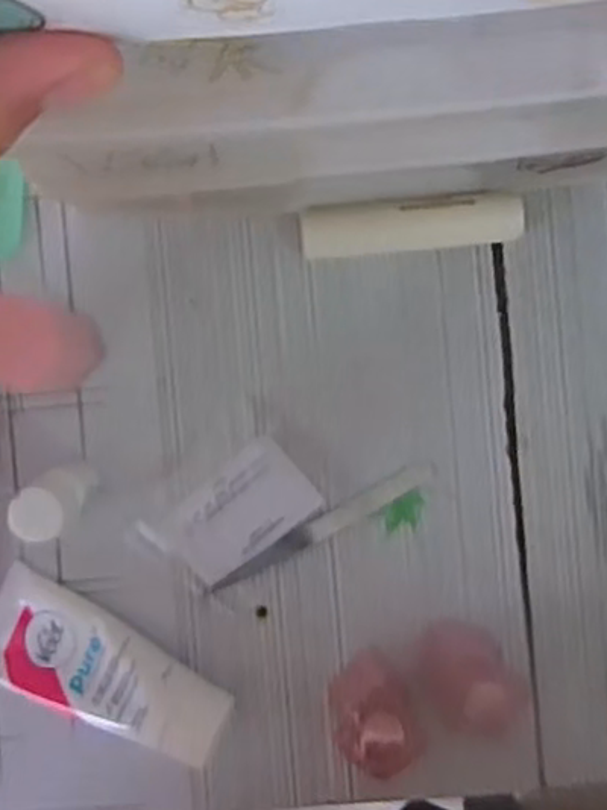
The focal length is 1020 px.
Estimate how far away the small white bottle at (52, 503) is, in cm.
35.2
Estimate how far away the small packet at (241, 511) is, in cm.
38.1
